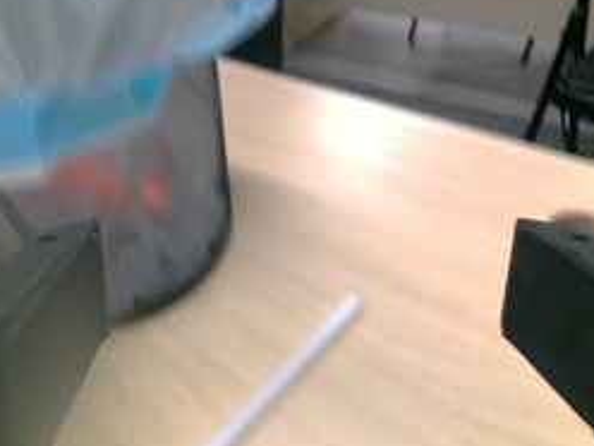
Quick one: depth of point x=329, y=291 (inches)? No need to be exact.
14

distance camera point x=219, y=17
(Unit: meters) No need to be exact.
0.24

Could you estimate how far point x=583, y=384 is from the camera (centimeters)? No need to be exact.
8

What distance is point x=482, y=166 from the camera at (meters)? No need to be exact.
0.44

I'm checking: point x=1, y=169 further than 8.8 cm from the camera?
yes

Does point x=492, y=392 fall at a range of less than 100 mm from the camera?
no

